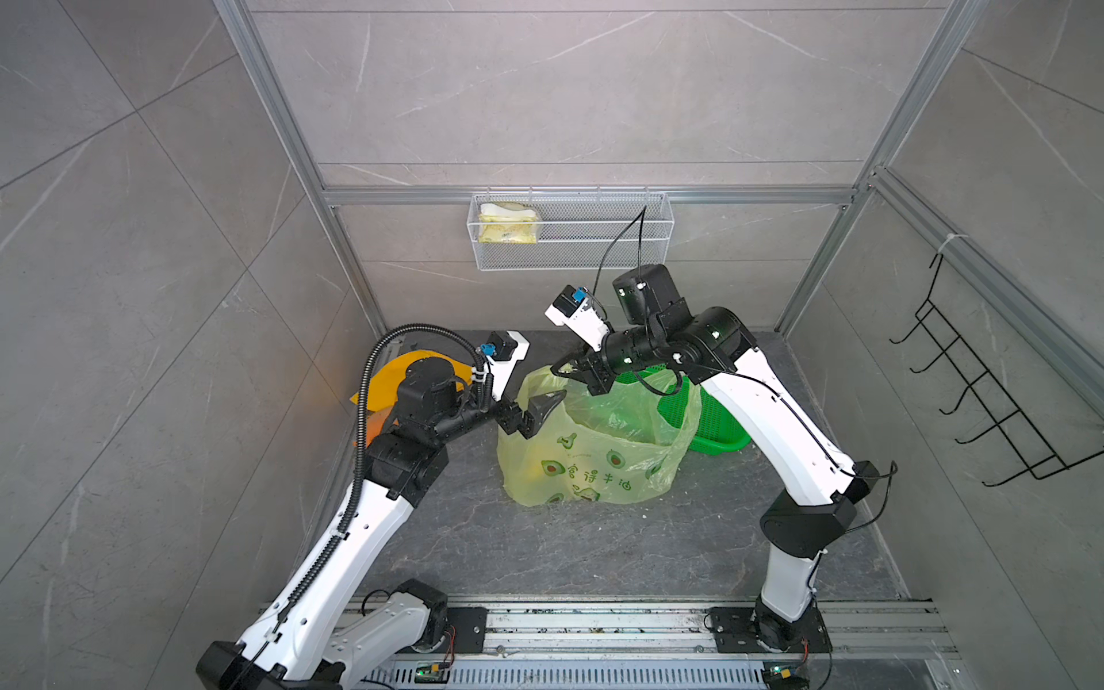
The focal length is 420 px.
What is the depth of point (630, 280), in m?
0.504
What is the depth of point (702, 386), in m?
0.495
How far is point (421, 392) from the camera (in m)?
0.471
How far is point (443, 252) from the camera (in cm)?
105.8
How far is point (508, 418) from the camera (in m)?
0.576
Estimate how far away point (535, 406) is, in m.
0.566
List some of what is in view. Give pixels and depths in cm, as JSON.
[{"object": "yellow packet in basket", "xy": [493, 228], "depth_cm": 88.0}]
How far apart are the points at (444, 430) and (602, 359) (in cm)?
22.9
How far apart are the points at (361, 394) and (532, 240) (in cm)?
52.8
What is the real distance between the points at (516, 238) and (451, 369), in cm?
46.2
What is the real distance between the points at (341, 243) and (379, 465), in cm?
74.2
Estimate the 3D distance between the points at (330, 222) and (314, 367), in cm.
33.5
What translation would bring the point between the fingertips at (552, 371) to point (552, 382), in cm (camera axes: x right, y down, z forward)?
0.0, 1.8, 0.7
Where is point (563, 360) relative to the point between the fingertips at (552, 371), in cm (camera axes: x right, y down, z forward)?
1.7, -1.6, -3.4
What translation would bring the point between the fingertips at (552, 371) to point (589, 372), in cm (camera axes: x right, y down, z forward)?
5.1, 0.1, -9.3
